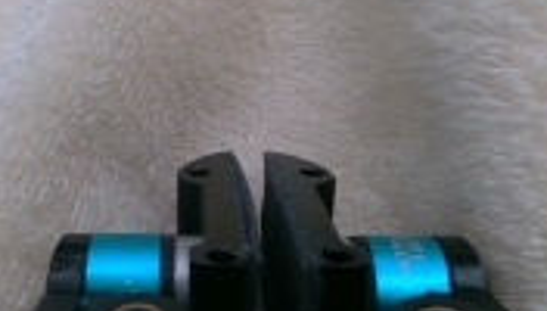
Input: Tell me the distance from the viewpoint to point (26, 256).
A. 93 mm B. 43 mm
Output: A. 93 mm
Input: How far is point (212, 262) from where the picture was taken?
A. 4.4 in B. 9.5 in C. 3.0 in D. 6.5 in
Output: C. 3.0 in
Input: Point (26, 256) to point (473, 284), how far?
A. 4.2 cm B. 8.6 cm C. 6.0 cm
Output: C. 6.0 cm
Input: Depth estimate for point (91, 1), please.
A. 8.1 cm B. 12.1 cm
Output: B. 12.1 cm
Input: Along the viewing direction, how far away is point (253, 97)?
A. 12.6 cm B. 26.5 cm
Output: A. 12.6 cm
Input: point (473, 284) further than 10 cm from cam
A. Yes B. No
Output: B. No
